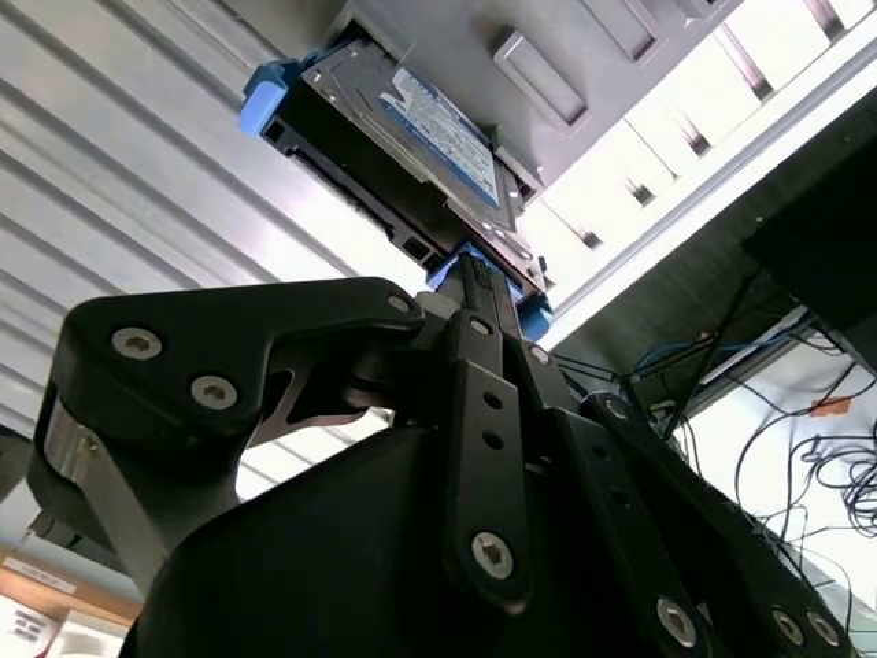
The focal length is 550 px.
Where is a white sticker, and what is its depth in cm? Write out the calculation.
Location: (430, 117)
Edges: (394, 84), (495, 178)
Size in the image = sqrt((495 - 394)**2 + (178 - 84)**2) = 138 px
Physical size ~ 5.7 cm
Depth = focal length * physical size / size in the image = 550 * 5.7 / 138 = 22.7 cm
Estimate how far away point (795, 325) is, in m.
1.03
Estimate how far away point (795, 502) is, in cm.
143.6
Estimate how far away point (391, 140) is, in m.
0.16
